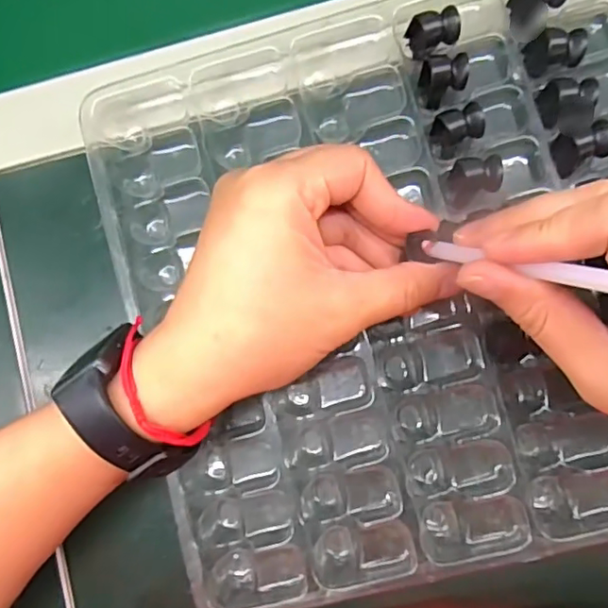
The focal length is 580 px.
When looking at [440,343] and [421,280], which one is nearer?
[421,280]

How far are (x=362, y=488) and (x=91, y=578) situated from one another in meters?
0.146

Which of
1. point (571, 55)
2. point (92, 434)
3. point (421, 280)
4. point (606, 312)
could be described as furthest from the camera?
point (571, 55)

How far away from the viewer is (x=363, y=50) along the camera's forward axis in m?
0.276

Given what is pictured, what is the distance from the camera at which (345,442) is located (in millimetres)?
265

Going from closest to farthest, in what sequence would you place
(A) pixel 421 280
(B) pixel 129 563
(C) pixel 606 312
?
(C) pixel 606 312
(A) pixel 421 280
(B) pixel 129 563

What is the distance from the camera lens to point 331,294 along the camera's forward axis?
20.4 centimetres

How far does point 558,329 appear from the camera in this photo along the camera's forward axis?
191mm

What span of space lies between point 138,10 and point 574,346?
56.3 cm

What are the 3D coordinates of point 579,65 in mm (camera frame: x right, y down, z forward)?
(120, -104, 254)

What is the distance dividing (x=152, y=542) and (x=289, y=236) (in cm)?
18.7

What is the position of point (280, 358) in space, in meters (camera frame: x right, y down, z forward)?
(-0.008, 0.019, 0.203)

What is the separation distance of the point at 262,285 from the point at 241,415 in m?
0.097

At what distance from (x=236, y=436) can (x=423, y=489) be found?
0.295 ft

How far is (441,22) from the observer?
258mm

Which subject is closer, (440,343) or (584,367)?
(584,367)

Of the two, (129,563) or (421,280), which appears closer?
(421,280)

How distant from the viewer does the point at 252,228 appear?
197mm

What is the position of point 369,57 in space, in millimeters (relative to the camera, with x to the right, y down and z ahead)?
(31, -117, 275)

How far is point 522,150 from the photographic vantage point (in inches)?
10.02

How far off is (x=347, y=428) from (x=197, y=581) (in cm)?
9.4

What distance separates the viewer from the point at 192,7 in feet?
1.888

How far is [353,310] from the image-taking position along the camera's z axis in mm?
207
